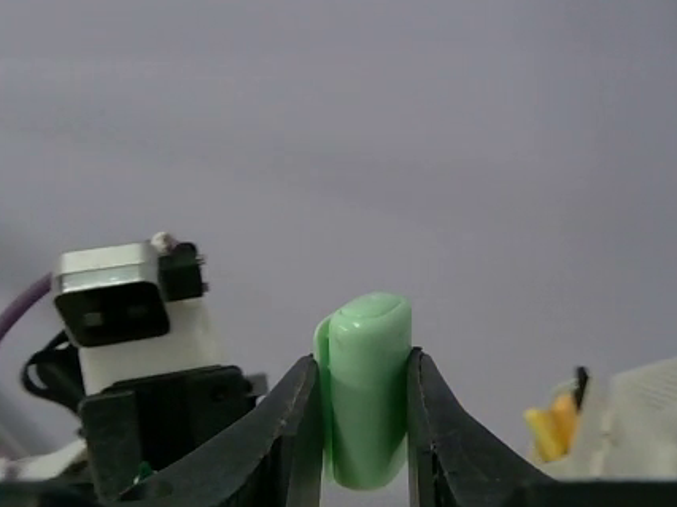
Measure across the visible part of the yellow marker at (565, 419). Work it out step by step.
True size ≈ 3.6 cm
Endpoints: (558, 397), (572, 439)
Size in pixels = sqrt((572 - 558)^2 + (439 - 397)^2) = 44 px
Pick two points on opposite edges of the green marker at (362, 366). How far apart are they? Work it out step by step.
True size ≈ 4.3 cm
Endpoints: (362, 298), (362, 488)
Size in pixels = 488 - 298 = 190 px
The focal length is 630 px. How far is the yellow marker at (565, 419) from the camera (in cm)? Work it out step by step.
Distance from the camera = focal length * true size / size in pixels = 630 * 3.6 / 44 = 51.5 cm
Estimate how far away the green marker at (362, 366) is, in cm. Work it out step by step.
Distance from the camera = focal length * true size / size in pixels = 630 * 4.3 / 190 = 14.3 cm
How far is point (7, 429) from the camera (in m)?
0.735
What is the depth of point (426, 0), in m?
0.587
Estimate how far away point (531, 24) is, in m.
0.589
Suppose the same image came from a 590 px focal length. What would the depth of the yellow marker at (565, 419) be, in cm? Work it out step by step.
Distance from the camera = focal length * true size / size in pixels = 590 * 3.6 / 44 = 48.3 cm
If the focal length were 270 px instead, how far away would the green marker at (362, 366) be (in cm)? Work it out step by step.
Distance from the camera = focal length * true size / size in pixels = 270 * 4.3 / 190 = 6.1 cm
